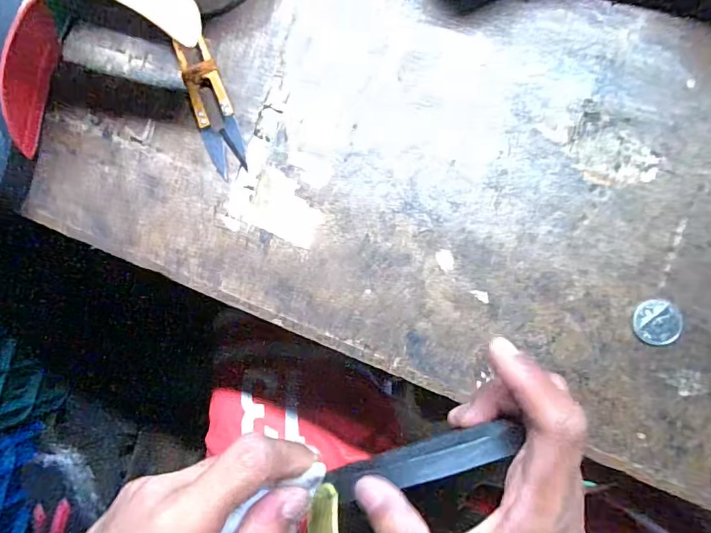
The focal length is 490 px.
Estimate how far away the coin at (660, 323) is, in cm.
26.8
